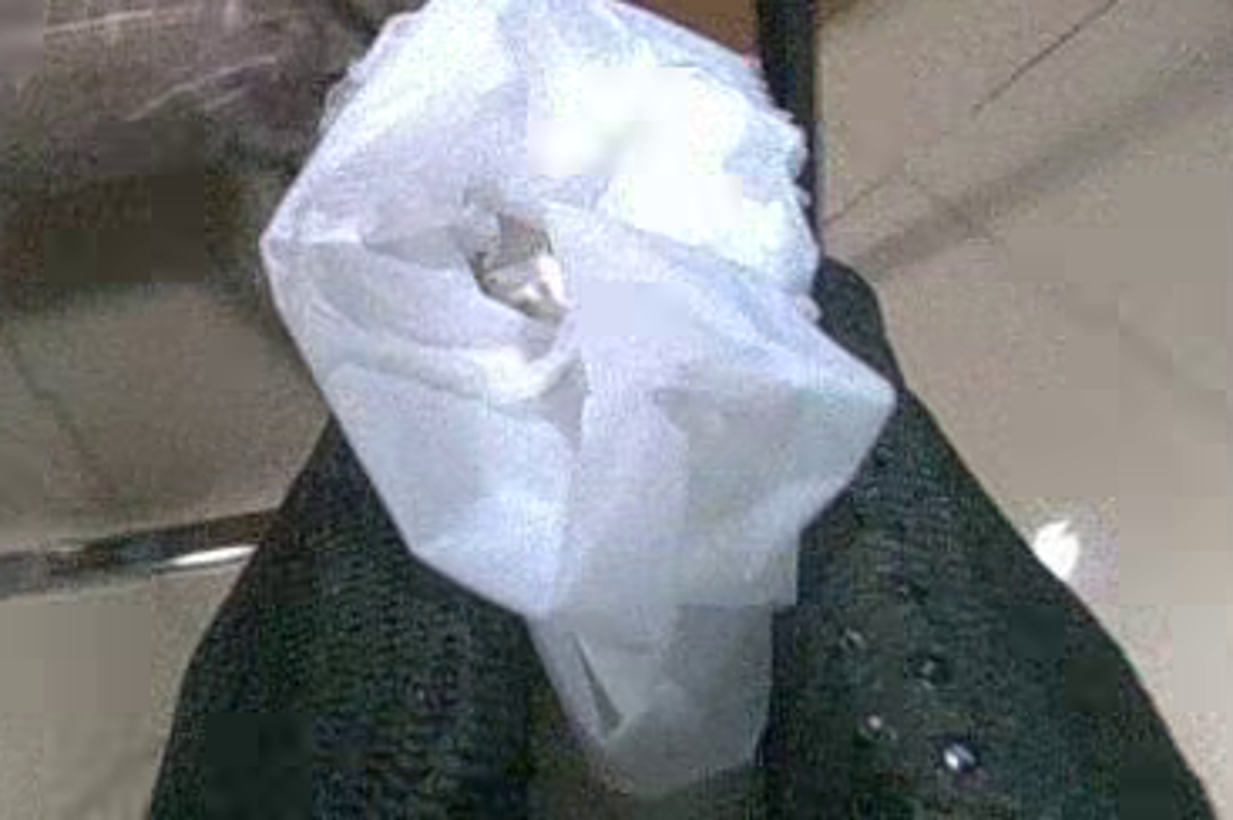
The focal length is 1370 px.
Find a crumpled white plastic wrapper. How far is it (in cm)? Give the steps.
Pixel: (556, 327)
Opposite edges: (398, 525), (804, 209)
Span in the image = √((804 − 398)² + (525 − 209)²) = 514 px
True span ≈ 2.6 cm
Distance = focal length × true span / span in the image = 1370 × 2.6 / 514 = 6.9 cm
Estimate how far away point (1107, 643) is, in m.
0.064
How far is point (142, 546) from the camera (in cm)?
82.7
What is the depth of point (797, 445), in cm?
6.4
